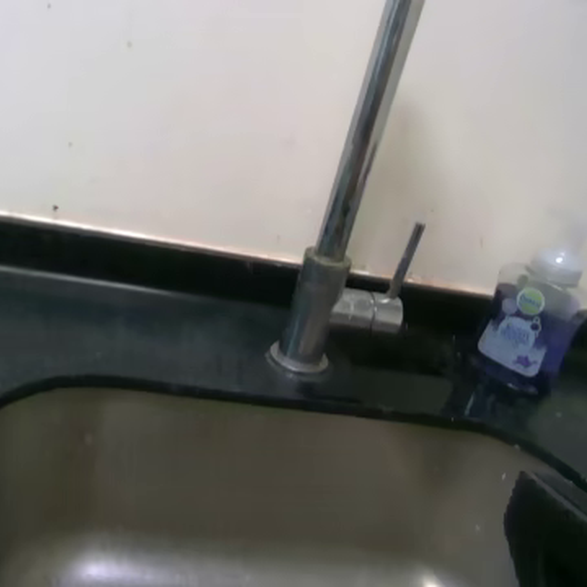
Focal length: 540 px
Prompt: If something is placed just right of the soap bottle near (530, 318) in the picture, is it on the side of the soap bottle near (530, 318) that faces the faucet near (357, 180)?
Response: no

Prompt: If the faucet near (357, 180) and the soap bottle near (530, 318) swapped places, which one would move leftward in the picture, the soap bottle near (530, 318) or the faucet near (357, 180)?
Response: the soap bottle

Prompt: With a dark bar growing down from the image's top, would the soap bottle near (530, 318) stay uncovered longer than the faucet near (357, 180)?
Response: yes

